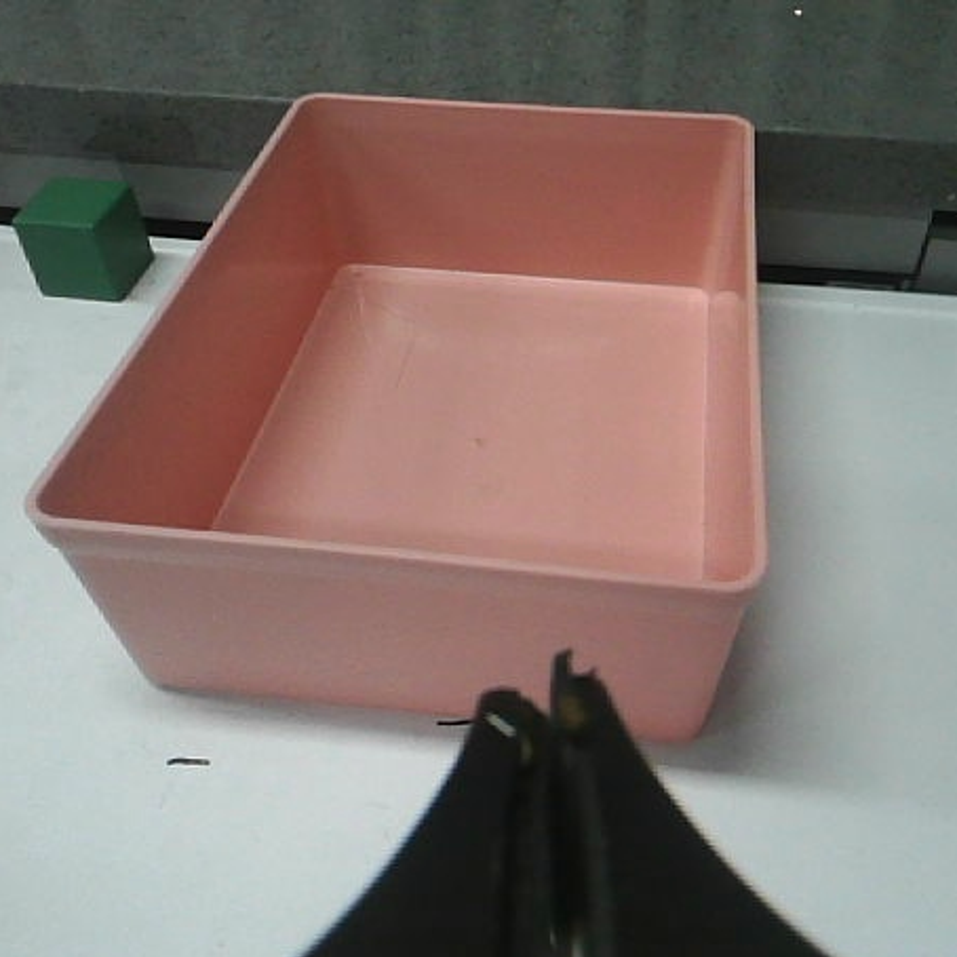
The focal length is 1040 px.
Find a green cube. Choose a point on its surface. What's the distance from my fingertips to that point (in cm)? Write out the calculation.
Where the fingertips would meet: at (553, 766), depth: about 11.7 cm
Green cube: at (81, 230), depth: about 56.2 cm
Ahead = object depth - fingertip depth = 56.2 - 11.7 = 44.5 cm
Right of the fingertips: about -24.2 cm
Down from the fingertips: about -16.7 cm
Straight-line distance = sqrt(ahead^2 + right^2 + down^2) = sqrt(44.5^2 + (-24.2)^2 + (-16.7)^2) = 53.3 cm
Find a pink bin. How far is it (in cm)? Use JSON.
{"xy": [422, 441], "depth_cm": 50.4}
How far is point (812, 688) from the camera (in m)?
0.406
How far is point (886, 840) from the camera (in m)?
0.362
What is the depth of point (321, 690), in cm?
39.1
